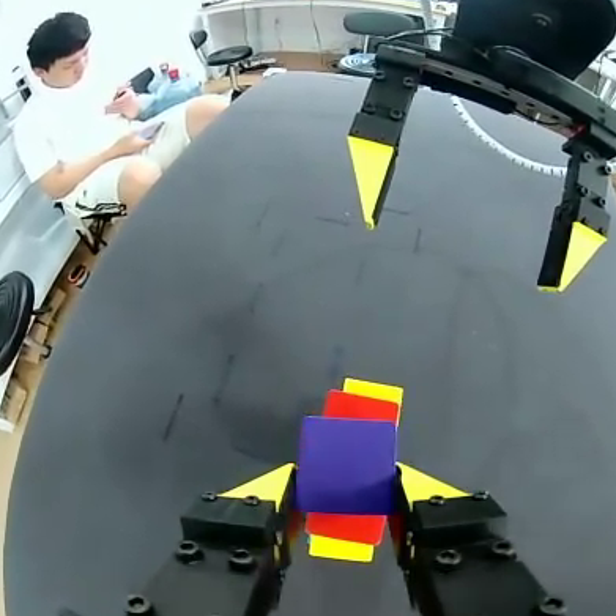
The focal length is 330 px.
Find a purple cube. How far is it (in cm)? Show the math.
Pixel: (347, 470)
Edge pixels: (296, 464), (394, 467)
Apparent size = sqrt((394 - 296)^2 + (467 - 464)^2) = 98 px
Real size ≈ 3.1 cm
Distance from the camera = focal length * real size / apparent size = 330 * 3.1 / 98 = 10.4 cm
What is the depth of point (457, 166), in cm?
37.3
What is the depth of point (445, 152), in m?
0.384
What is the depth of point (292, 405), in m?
0.253
